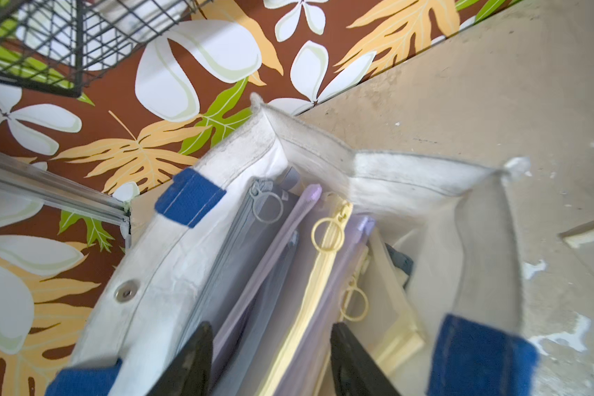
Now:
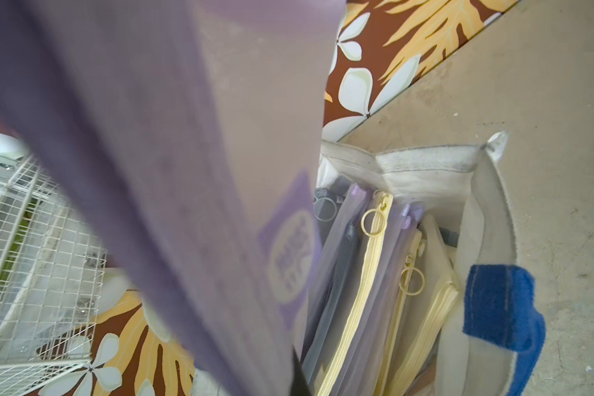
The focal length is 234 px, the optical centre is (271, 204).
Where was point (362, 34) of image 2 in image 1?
[330, 2]
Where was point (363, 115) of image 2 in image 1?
[310, 101]
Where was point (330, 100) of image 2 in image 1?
[280, 71]
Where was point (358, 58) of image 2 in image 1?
[319, 31]
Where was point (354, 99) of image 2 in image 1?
[306, 80]
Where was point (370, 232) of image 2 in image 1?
[321, 246]
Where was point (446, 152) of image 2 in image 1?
[446, 168]
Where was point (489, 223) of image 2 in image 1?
[476, 267]
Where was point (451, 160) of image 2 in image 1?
[443, 179]
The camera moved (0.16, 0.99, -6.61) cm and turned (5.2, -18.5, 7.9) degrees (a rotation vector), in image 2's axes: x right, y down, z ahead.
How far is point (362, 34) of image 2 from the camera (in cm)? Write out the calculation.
In image 1: (330, 2)
Lens distortion: small, but non-square pixels can throw off triangulation
Depth by eye ≈ 35.4 cm
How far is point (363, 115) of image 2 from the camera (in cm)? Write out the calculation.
In image 1: (310, 101)
Lens distortion: small, but non-square pixels can throw off triangulation
Depth by eye ≈ 47.4 cm
